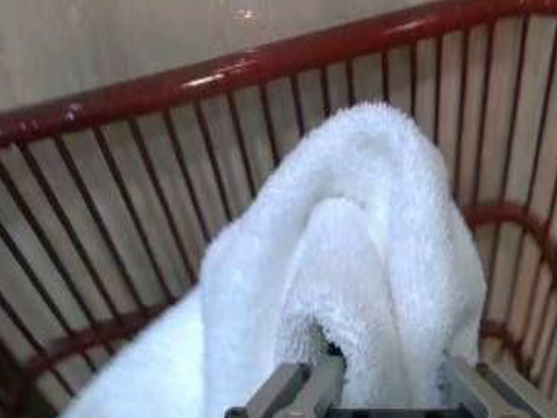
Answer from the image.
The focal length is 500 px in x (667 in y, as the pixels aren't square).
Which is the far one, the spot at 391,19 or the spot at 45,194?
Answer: the spot at 45,194
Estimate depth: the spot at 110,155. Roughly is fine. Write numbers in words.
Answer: thirty-three centimetres
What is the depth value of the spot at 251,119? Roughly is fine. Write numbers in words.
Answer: thirty-three centimetres
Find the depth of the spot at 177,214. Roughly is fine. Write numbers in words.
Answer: thirty-seven centimetres
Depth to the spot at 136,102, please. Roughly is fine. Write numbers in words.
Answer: thirty centimetres
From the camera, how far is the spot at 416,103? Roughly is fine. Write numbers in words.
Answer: thirty-four centimetres
